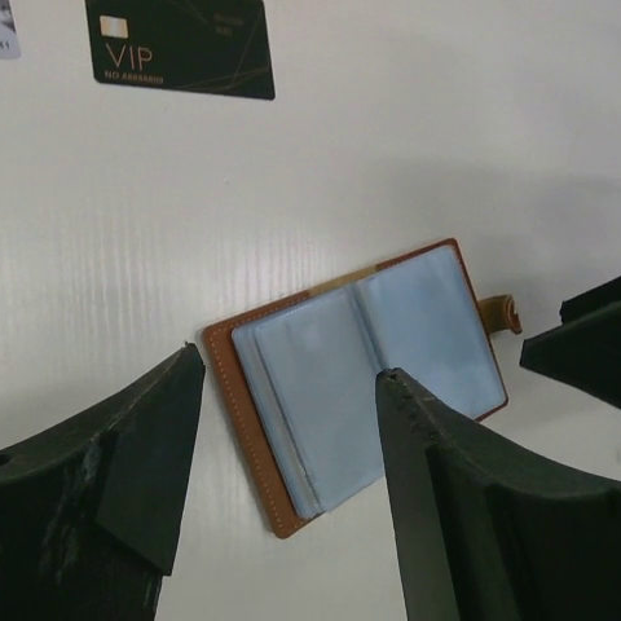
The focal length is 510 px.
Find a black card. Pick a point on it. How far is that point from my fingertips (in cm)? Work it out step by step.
Where the fingertips would meet: at (288, 380), depth ≈ 14.9 cm
Black card: at (198, 45), depth ≈ 23.8 cm
Ahead = object depth − fingertip depth = 23.8 − 14.9 = 8.9 cm
Right of the fingertips ≈ -4.6 cm
Down from the fingertips ≈ -14.7 cm
Distance = √(ahead² + right² + down²) = √(8.9² + (-4.6)² + (-14.7)²) = 17.8 cm
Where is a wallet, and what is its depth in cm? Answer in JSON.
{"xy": [299, 361], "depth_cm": 23.4}
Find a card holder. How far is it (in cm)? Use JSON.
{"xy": [282, 484], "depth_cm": 23.1}
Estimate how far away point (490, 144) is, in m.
0.322
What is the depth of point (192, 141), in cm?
23.2
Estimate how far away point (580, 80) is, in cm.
37.3
